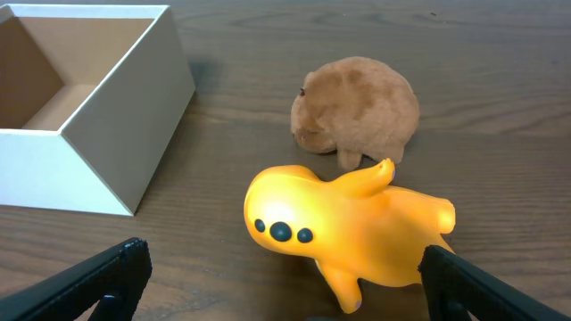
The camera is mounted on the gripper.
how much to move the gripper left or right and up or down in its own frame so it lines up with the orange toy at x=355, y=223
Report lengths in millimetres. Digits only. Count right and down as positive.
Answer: (43, 35)
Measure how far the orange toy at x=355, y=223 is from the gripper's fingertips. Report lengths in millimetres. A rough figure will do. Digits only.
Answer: 89
